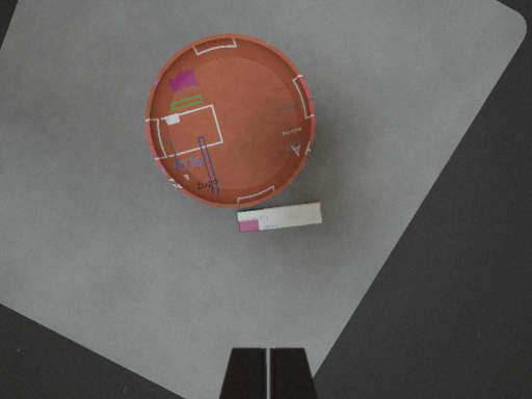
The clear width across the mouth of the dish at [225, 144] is 122 mm.
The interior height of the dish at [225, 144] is 15 mm.
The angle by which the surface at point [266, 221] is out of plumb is 90 deg.
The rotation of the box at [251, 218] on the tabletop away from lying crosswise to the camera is 7 deg.
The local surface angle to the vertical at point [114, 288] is 90 deg.
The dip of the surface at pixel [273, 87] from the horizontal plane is 0 deg.
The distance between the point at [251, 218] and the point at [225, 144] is 63 mm.
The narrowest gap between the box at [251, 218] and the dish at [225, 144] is 8 mm.
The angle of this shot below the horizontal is 81 deg.
